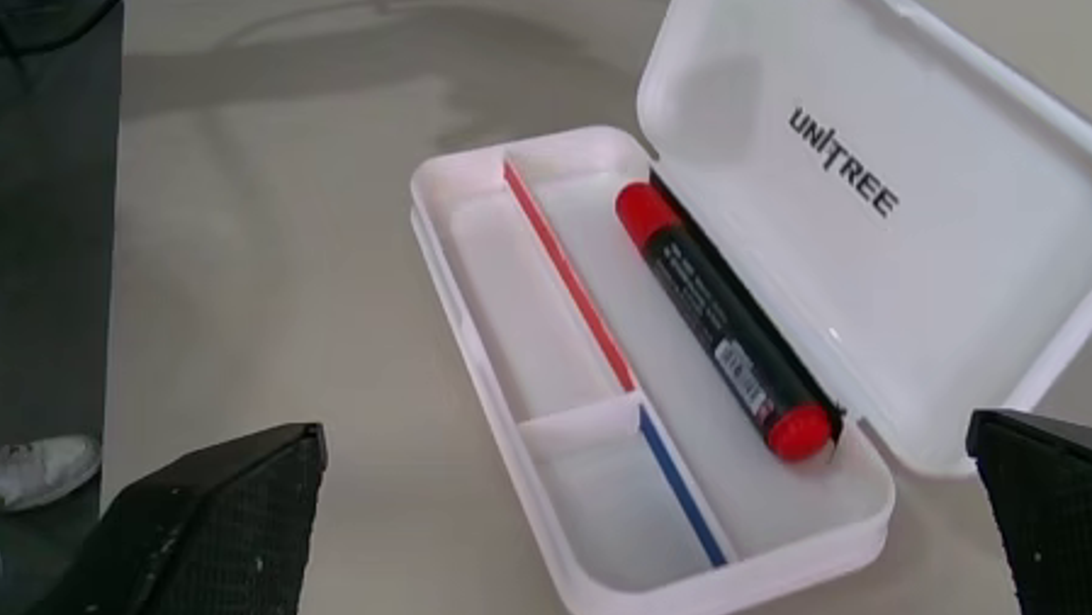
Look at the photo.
**For my lab report, what is the width of the red marker at (769, 390)?**
2 centimetres

**depth of the red marker at (769, 390)
Options: 43 centimetres | 16 centimetres | 71 centimetres | 26 centimetres**
26 centimetres

